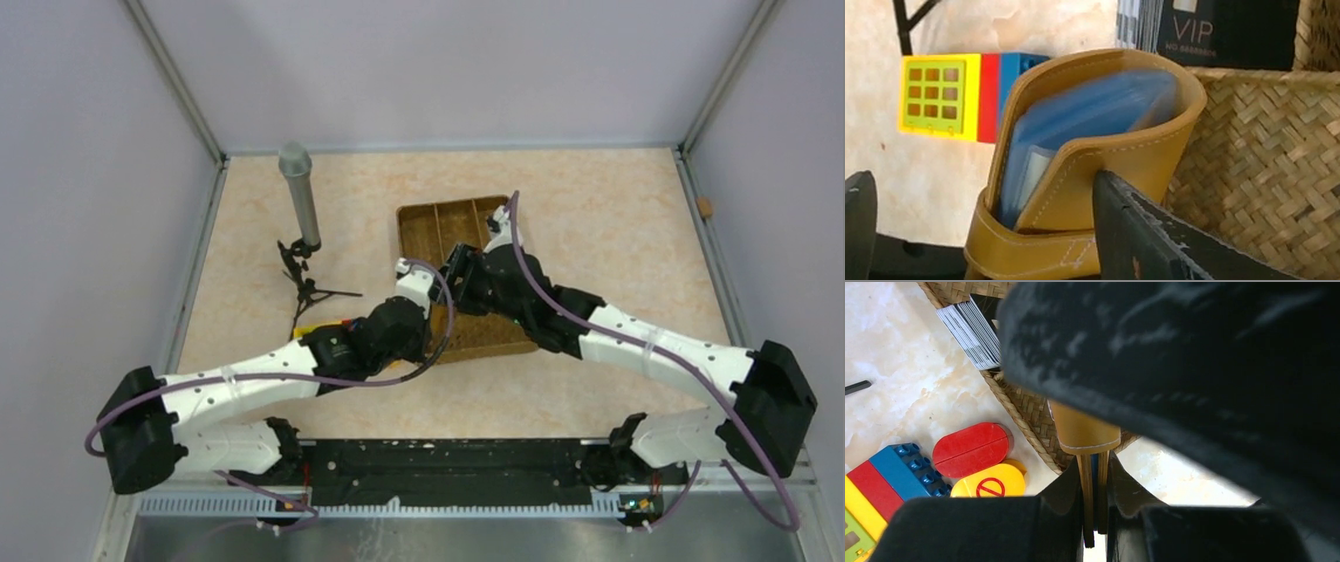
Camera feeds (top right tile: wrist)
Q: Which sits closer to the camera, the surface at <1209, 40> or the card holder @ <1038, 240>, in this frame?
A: the card holder @ <1038, 240>
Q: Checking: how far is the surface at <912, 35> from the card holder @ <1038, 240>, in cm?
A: approx. 36.4 centimeters
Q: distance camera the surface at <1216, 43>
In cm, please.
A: approx. 26.5 centimeters
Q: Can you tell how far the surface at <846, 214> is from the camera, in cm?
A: approx. 10.7 centimeters
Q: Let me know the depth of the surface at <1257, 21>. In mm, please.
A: approx. 270 millimeters
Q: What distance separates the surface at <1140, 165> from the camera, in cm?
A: approx. 15.8 centimeters
